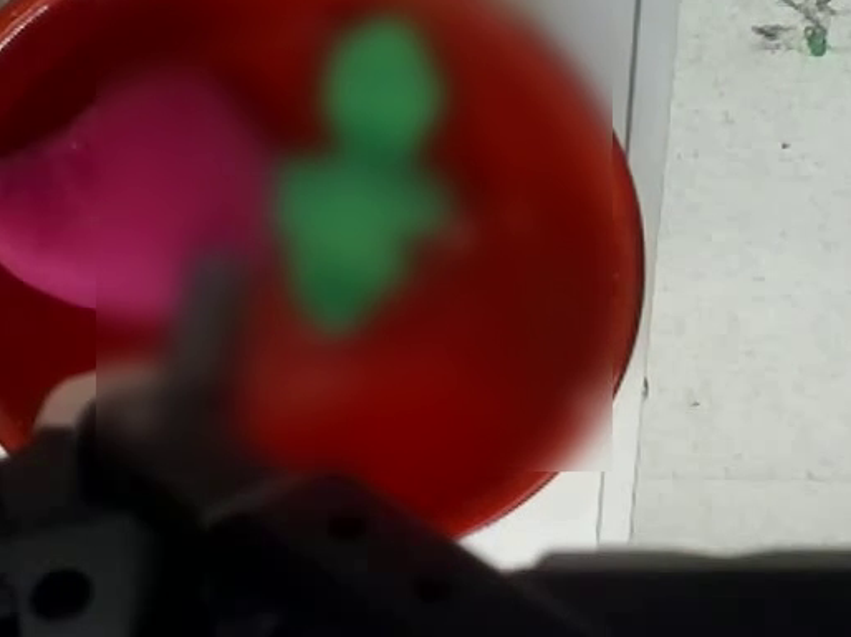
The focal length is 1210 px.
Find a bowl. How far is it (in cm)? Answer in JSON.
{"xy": [444, 404], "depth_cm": 29.4}
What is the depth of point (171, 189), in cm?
26.5
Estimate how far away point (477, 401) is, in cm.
28.6
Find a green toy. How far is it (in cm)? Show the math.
Pixel: (363, 201)
Endpoints: (317, 154), (448, 214)
Apparent span = sqrt((448 - 317)^2 + (214 - 154)^2) = 144 px
True span ≈ 3.5 cm
Depth = focal length * true span / apparent span = 1210 * 3.5 / 144 = 29.4 cm
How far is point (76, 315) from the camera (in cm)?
30.6
